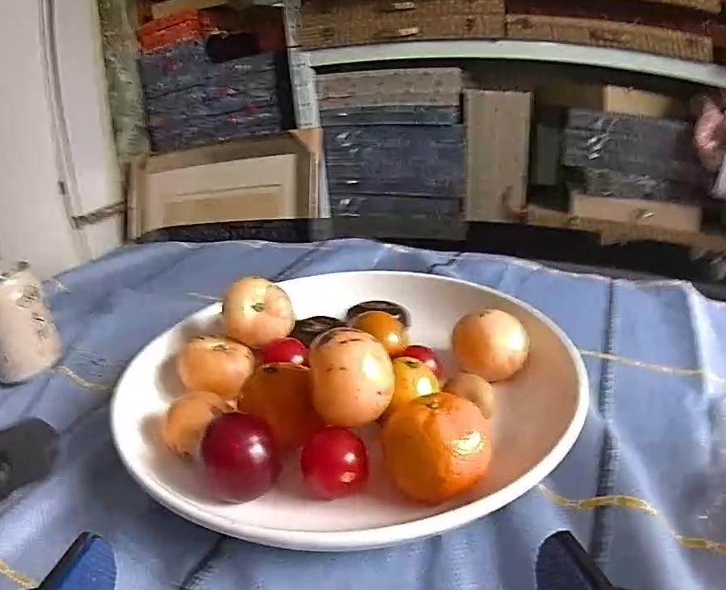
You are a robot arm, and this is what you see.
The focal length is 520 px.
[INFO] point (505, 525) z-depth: 20 cm
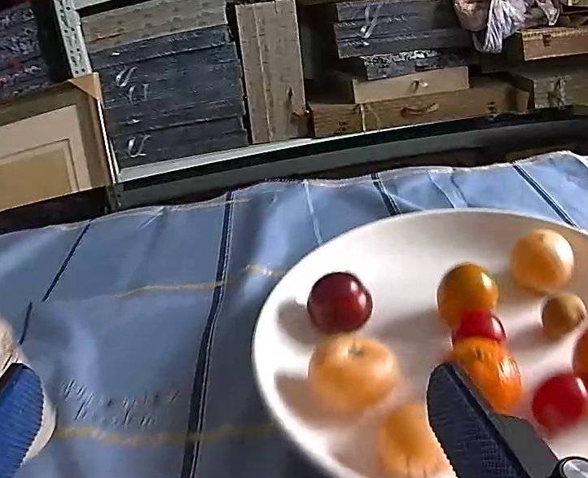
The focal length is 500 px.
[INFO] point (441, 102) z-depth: 136 cm
